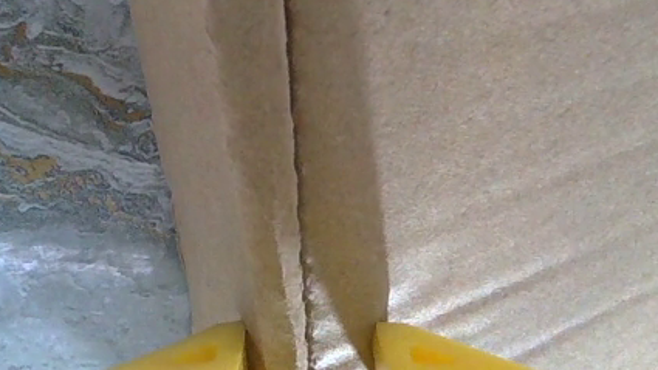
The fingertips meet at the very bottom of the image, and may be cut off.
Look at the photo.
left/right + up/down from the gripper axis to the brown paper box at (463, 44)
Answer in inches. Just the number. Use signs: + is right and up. (0.8, 1.8)
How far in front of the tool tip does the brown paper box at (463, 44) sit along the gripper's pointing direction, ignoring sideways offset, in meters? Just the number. 0.013
